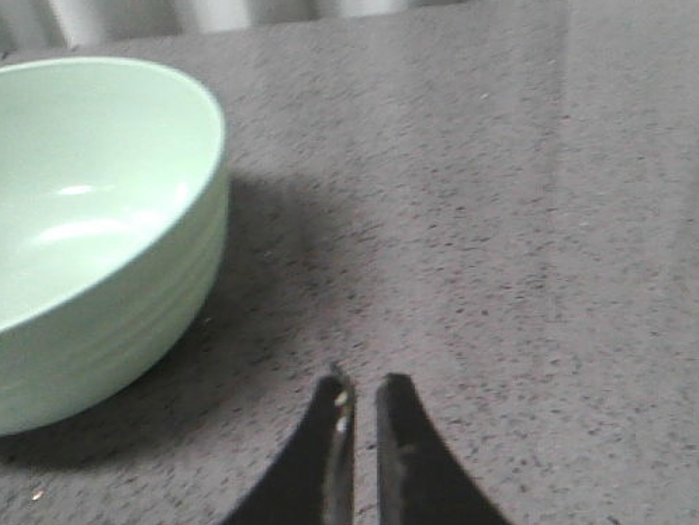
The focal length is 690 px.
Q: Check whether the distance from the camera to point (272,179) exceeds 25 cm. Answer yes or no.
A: yes
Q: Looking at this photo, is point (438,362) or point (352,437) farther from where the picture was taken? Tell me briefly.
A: Point (438,362).
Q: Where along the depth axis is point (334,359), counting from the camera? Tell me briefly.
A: Somewhere near 30.6 cm.
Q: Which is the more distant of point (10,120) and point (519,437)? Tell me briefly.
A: Point (10,120), I'd say.
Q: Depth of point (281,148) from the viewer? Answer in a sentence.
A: I'd estimate 44.1 cm.
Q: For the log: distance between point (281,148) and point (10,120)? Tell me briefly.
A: About 15.6 cm apart.
